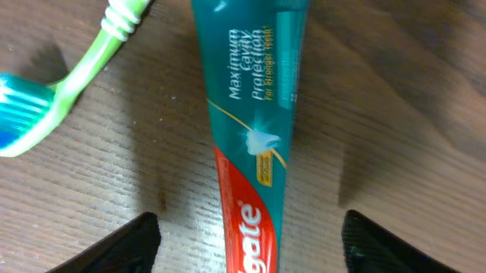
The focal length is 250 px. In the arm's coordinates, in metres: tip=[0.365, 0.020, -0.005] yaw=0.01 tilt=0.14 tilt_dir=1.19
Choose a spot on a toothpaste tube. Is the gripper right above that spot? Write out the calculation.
Toothpaste tube: at (250, 29)
Going straight down, the gripper lands at: (242, 224)
Error right in the picture ≈ 0.001 m
Error up in the picture ≈ 0.068 m
Picture right, in the arm's axes = (cos(yaw), sin(yaw)) = (cos(0.01), sin(0.01)) = (1.000, 0.010)
Picture up, in the arm's axes = (-sin(yaw), cos(yaw)) = (-0.010, 1.000)
Move = error right × picture right + error up × picture up = 0.001 × (1.000, 0.010) + 0.068 × (-0.010, 1.000) = (0.000, 0.068) m
Target = tip + move = (0.365, 0.020) + (0.000, 0.068) = (0.365, 0.088) m
Distance to move = √(0.000² + 0.068²) = 0.068 m
Lined up (within 0.02 m)? 0.068 ≥ 0.02, so no
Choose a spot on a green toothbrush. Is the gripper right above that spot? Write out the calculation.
Green toothbrush: at (36, 105)
Going straight down, the gripper lands at: (242, 224)
Error right in the picture ≈ -0.063 m
Error up in the picture ≈ 0.047 m
Picture right, in the arm's axes = (cos(yaw), sin(yaw)) = (cos(0.01), sin(0.01)) = (1.000, 0.010)
Picture up, in the arm's axes = (-sin(yaw), cos(yaw)) = (-0.010, 1.000)
Move = error right × picture right + error up × picture up = -0.063 × (1.000, 0.010) + 0.047 × (-0.010, 1.000) = (-0.063, 0.046) m
Target = tip + move = (0.365, 0.020) + (-0.063, 0.046) = (0.302, 0.066) m
Distance to move = √((-0.063)² + 0.046²) = 0.078 m
Lined up (within 0.02 m)? 0.078 ≥ 0.02, so no
